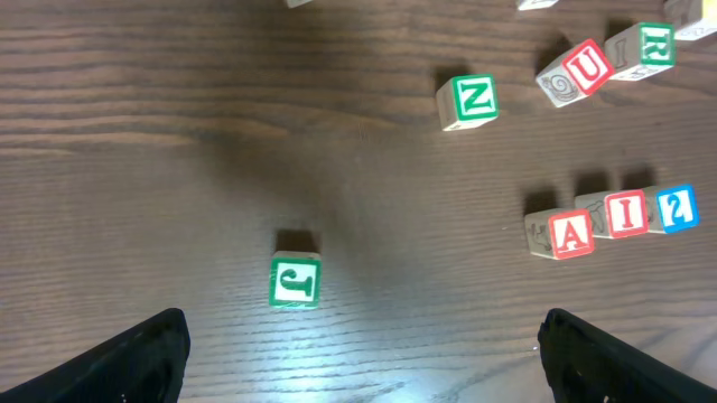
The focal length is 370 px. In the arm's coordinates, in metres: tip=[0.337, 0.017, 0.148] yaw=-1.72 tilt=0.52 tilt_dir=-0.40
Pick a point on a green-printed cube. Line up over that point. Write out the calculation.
Green-printed cube: pixel (295, 286)
Spot straight below the gripper: (326, 262)
Gap right in the picture ≈ -0.020 m
Gap up in the picture ≈ -0.010 m
Picture right, in the arm's axes = (cos(yaw), sin(yaw)) = (cos(-1.72), sin(-1.72)) = (-0.149, -0.989)
Picture up, in the arm's axes = (-sin(yaw), cos(yaw)) = (0.989, -0.149)
Move = gap right × picture right + gap up × picture up = -0.020 × (-0.149, -0.989) + (-0.010) × (0.989, -0.149) = (-0.007, 0.021) m
Target = tip + move = (0.337, 0.017) + (-0.007, 0.021) = (0.330, 0.038) m
Distance to move = √((-0.007)² + 0.021²) = 0.022 m
Lined up before moving (within 0.02 m)? 0.022 ≥ 0.02, so no
